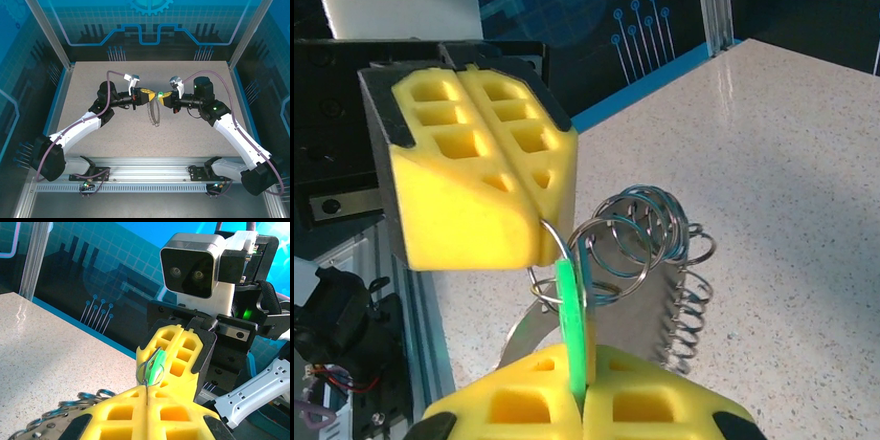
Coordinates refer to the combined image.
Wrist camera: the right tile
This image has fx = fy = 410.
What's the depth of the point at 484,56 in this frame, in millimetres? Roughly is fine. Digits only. 131
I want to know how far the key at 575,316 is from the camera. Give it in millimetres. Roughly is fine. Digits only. 68
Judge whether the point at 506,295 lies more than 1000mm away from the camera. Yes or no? No.
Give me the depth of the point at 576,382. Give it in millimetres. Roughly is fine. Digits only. 70
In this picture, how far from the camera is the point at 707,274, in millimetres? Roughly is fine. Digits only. 459
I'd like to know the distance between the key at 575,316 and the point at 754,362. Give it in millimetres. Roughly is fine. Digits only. 367
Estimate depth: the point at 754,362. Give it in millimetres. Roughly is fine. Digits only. 379
